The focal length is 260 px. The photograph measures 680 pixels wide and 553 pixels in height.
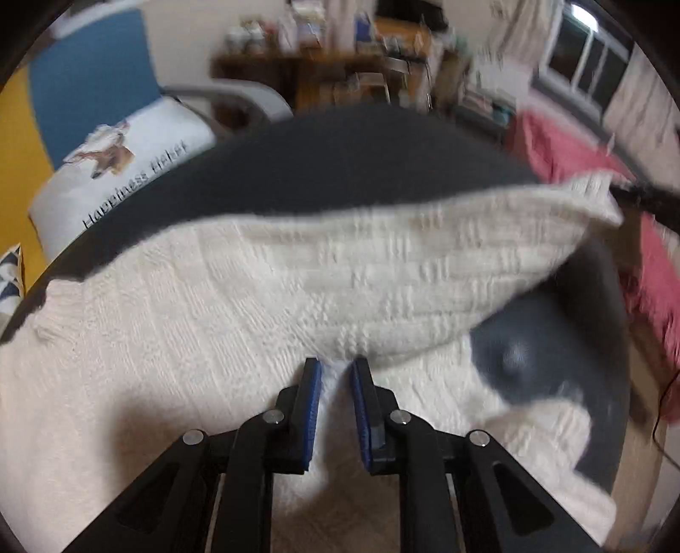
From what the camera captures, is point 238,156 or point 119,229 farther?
point 238,156

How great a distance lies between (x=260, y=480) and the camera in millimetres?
53

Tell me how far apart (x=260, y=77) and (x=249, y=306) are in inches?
49.93

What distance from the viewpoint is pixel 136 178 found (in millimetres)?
370

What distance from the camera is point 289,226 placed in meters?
0.149

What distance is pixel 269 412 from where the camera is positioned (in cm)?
8.1

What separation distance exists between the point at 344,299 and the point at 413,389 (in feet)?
0.189

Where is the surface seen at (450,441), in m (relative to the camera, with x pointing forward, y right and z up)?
(0.068, 0.036, -0.045)

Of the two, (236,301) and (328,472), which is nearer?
(328,472)

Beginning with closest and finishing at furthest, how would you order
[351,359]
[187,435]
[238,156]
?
[187,435]
[351,359]
[238,156]

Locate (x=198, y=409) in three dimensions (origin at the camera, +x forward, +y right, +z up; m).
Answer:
(0.098, -0.061, -0.050)

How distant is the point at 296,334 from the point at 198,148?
0.547 m

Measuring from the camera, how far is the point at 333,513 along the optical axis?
0.084 meters

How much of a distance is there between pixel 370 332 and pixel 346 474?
0.069 meters

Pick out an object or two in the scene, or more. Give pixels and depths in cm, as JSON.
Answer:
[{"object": "round black table", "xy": [323, 162], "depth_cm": 22.2}, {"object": "cream knitted sweater", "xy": [255, 298], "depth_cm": 13.0}]

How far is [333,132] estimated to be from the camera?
262mm

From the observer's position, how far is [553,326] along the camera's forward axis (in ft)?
0.489

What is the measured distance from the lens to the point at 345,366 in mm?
123
